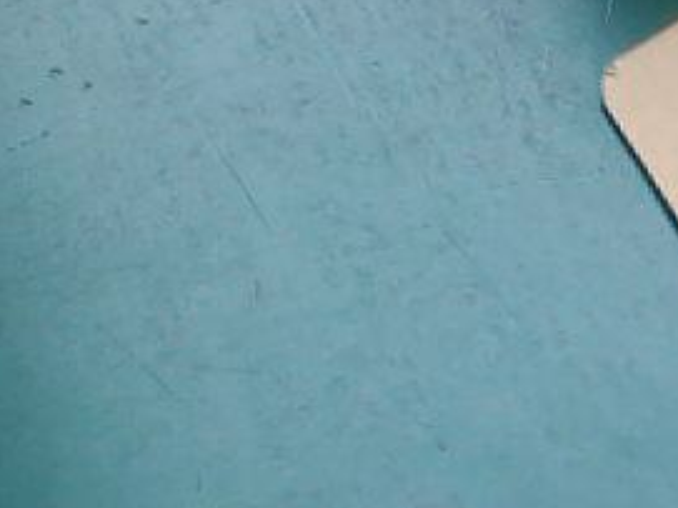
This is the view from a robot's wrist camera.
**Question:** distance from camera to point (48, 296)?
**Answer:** approx. 30.8 centimetres

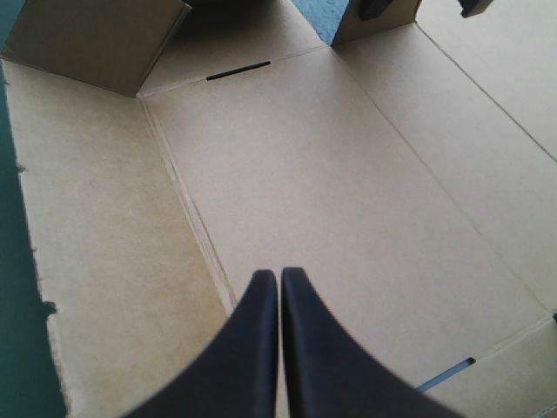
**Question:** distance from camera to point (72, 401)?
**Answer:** approx. 17.6 centimetres

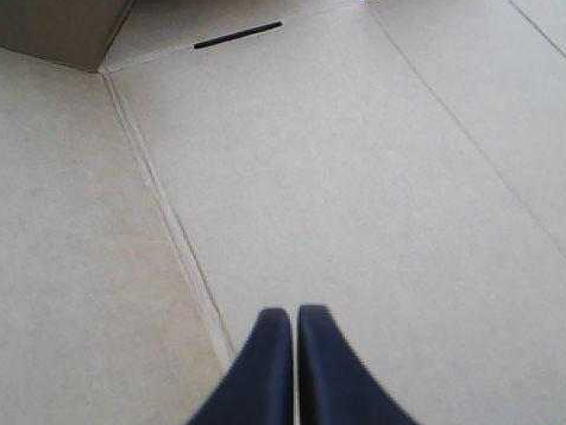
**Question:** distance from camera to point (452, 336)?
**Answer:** approx. 27.3 centimetres

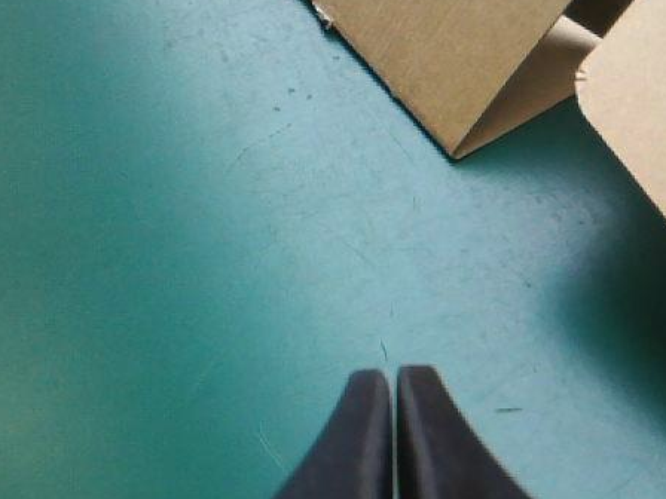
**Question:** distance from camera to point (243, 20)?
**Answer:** approx. 40.2 centimetres

